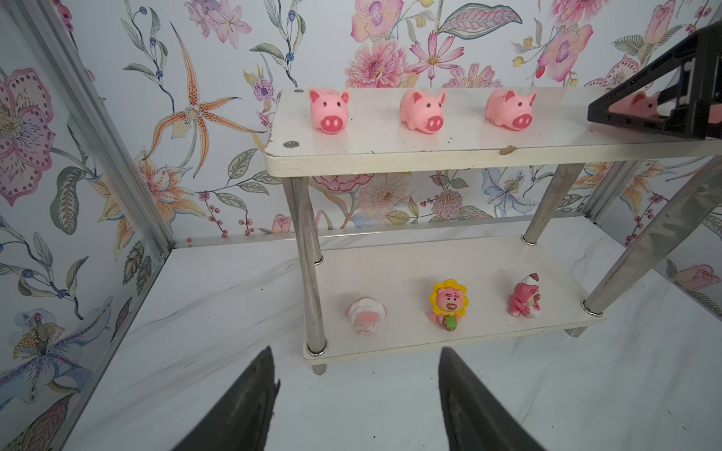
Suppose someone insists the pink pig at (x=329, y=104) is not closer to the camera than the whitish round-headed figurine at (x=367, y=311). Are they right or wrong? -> wrong
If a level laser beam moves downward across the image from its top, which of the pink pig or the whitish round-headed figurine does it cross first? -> the pink pig
